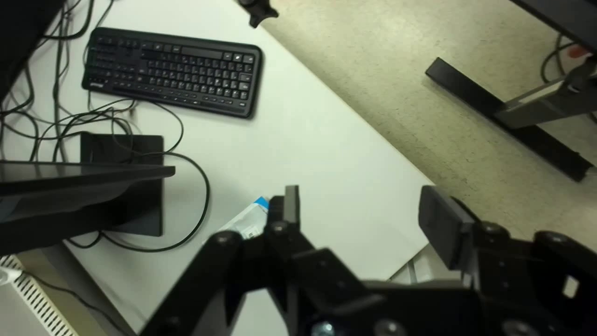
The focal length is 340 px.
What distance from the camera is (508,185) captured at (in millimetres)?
1370

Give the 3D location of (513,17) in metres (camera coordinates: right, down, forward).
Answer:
(0.842, -0.593, 1.339)

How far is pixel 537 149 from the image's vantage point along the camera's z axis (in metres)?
1.258

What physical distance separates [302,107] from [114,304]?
77.2 cm

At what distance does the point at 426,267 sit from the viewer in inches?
26.45

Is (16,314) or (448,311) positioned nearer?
(448,311)

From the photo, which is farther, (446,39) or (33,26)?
(446,39)

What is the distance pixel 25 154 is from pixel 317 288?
4.148 ft

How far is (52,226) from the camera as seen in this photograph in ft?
2.365

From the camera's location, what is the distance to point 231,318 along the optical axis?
0.366ft

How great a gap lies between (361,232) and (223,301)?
0.672 m

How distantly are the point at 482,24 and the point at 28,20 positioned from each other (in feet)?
5.106

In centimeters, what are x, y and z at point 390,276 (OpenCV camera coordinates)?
(19.5, 22.6, 72.4)

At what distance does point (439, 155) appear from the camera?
1445 millimetres

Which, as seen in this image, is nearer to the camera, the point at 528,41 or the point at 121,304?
the point at 121,304

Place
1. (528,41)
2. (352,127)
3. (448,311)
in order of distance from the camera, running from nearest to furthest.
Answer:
(448,311) → (352,127) → (528,41)

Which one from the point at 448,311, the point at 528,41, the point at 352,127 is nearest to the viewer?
the point at 448,311

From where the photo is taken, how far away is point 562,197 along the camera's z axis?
4.312ft

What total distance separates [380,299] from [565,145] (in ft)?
5.042

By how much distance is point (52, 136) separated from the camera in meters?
1.004

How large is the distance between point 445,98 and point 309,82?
0.887 meters

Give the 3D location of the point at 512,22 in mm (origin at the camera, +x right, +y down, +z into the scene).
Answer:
(839, -575, 1340)

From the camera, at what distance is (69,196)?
46.2cm
